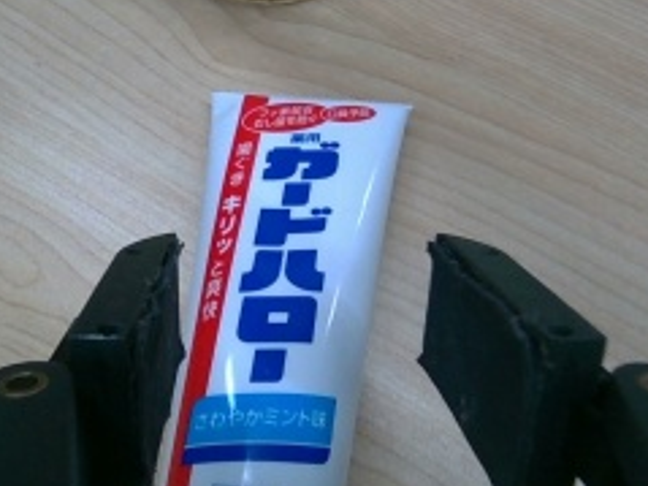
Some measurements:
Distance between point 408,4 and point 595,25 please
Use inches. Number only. 2.5
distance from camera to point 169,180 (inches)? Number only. 7.1
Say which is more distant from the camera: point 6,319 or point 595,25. point 595,25
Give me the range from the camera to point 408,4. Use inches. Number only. 8.2
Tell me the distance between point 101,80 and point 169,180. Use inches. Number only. 1.8
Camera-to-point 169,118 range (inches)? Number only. 7.4
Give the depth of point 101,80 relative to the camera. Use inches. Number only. 7.6
